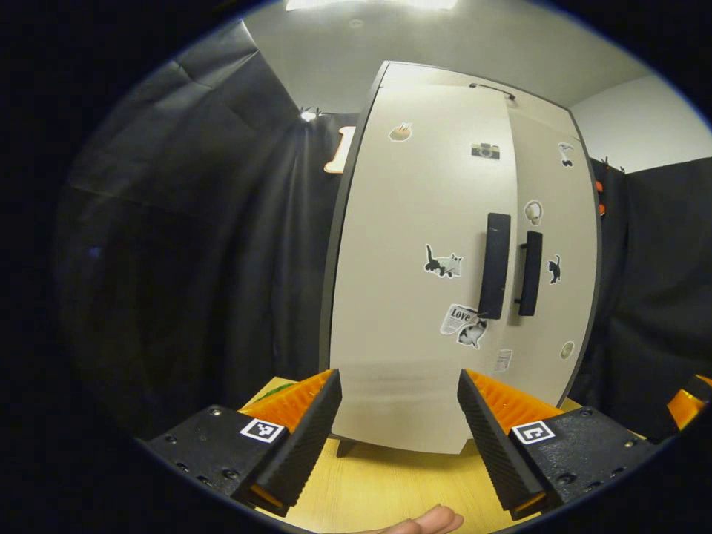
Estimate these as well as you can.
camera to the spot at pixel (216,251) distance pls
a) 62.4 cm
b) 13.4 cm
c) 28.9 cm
a) 62.4 cm
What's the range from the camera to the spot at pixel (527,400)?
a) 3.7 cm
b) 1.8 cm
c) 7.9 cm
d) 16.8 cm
c) 7.9 cm
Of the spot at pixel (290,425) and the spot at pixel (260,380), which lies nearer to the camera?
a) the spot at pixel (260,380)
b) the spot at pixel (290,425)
b) the spot at pixel (290,425)
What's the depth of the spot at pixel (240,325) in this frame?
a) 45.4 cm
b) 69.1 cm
b) 69.1 cm
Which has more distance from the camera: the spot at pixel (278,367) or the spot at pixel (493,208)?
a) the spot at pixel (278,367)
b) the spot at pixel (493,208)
a) the spot at pixel (278,367)
